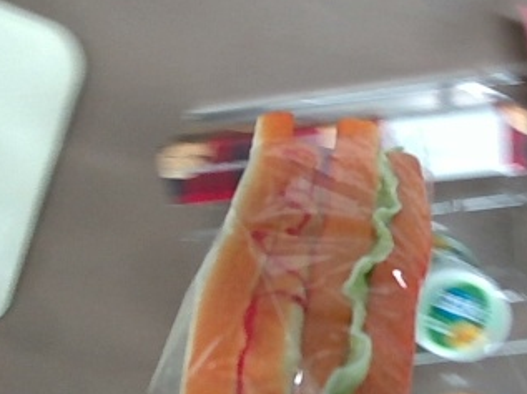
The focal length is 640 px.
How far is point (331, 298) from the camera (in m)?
0.125
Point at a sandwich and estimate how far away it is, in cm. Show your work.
Pixel: (310, 300)
Edges: (171, 330), (413, 364)
Apparent size = sqrt((413 - 171)^2 + (364 - 330)^2) = 244 px
True size: about 4.7 cm
Depth = focal length * true size / apparent size = 640 * 4.7 / 244 = 12.3 cm
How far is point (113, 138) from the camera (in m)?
0.519
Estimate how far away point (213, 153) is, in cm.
40.9
